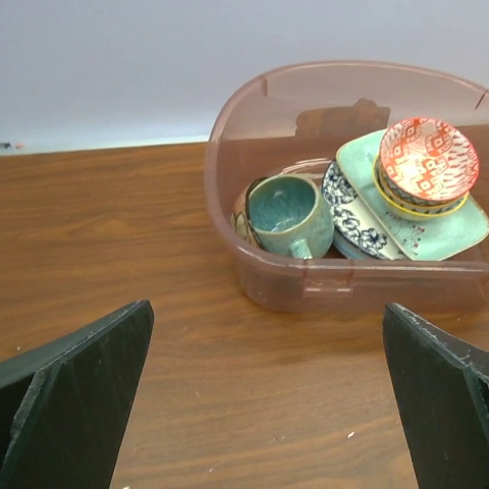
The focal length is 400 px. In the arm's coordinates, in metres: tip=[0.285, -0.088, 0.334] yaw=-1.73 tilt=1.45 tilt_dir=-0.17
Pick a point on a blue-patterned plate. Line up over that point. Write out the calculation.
Blue-patterned plate: pixel (357, 223)
Going straight down, the gripper lands at: (257, 449)
Error right in the image ≈ 0.123 m
Error up in the image ≈ 0.267 m
Image right, in the arm's axes = (cos(yaw), sin(yaw)) = (cos(-1.73), sin(-1.73)) = (-0.159, -0.987)
Image up, in the arm's axes = (-sin(yaw), cos(yaw)) = (0.987, -0.159)
Move = error right × image right + error up × image up = 0.123 × (-0.159, -0.987) + 0.267 × (0.987, -0.159) = (0.244, -0.164) m
Target = tip + move = (0.285, -0.088) + (0.244, -0.164) = (0.529, -0.252) m
Distance to move = √(0.244² + (-0.164)²) = 0.294 m
Lined up to begin with (within 0.02 m)? 0.294 ≥ 0.02, so no
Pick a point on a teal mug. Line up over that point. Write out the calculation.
Teal mug: pixel (288, 213)
Going straight down, the gripper lands at: (257, 449)
Error right in the image ≈ 0.029 m
Error up in the image ≈ 0.251 m
Image right, in the arm's axes = (cos(yaw), sin(yaw)) = (cos(-1.73), sin(-1.73)) = (-0.159, -0.987)
Image up, in the arm's axes = (-sin(yaw), cos(yaw)) = (0.987, -0.159)
Move = error right × image right + error up × image up = 0.029 × (-0.159, -0.987) + 0.251 × (0.987, -0.159) = (0.243, -0.069) m
Target = tip + move = (0.285, -0.088) + (0.243, -0.069) = (0.528, -0.157) m
Distance to move = √(0.243² + (-0.069)²) = 0.253 m
Lined up to begin with (within 0.02 m)? 0.253 ≥ 0.02, so no
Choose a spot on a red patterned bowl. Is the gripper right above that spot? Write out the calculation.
Red patterned bowl: pixel (429, 160)
Going straight down, the gripper lands at: (257, 449)
Error right in the image ≈ 0.208 m
Error up in the image ≈ 0.318 m
Image right, in the arm's axes = (cos(yaw), sin(yaw)) = (cos(-1.73), sin(-1.73)) = (-0.159, -0.987)
Image up, in the arm's axes = (-sin(yaw), cos(yaw)) = (0.987, -0.159)
Move = error right × image right + error up × image up = 0.208 × (-0.159, -0.987) + 0.318 × (0.987, -0.159) = (0.281, -0.256) m
Target = tip + move = (0.285, -0.088) + (0.281, -0.256) = (0.566, -0.344) m
Distance to move = √(0.281² + (-0.256)²) = 0.380 m
Lined up (within 0.02 m)? 0.380 ≥ 0.02, so no
